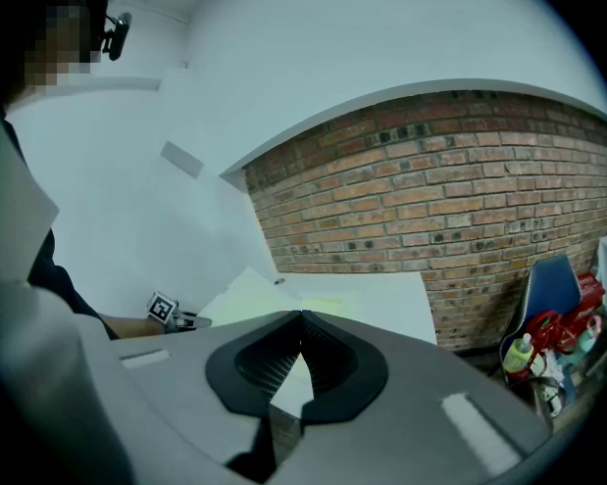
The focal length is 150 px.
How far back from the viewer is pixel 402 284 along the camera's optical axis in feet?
1.69

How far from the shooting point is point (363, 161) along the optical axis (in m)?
0.49

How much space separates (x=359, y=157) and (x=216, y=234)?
0.80 meters

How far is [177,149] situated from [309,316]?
857 millimetres

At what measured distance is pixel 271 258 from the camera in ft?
3.05

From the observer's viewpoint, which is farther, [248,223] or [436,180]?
[248,223]

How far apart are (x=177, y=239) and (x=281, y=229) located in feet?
1.78

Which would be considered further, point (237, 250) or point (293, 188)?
point (237, 250)

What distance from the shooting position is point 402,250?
55.2 centimetres

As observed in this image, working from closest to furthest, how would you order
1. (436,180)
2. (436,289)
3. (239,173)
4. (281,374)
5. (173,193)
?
(281,374) < (436,180) < (436,289) < (173,193) < (239,173)

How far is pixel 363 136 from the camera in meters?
0.46

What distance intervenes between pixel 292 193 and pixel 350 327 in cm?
67.5

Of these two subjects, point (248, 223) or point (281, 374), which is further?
point (248, 223)

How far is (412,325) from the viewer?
0.35 meters

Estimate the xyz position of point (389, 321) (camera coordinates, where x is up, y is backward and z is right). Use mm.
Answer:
(-250, -394, 269)

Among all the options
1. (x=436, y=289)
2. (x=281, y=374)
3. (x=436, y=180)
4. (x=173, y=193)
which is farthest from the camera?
(x=173, y=193)

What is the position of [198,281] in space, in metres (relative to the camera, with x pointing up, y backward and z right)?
(-0.206, -0.668, -0.546)

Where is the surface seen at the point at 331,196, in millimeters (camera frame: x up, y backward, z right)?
(197, -608, 121)

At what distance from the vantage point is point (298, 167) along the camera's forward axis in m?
0.62

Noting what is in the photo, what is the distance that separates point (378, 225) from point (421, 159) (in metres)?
0.30

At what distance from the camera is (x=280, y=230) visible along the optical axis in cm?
80.6

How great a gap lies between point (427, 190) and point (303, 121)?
1.628ft

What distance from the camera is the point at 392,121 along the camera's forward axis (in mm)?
387
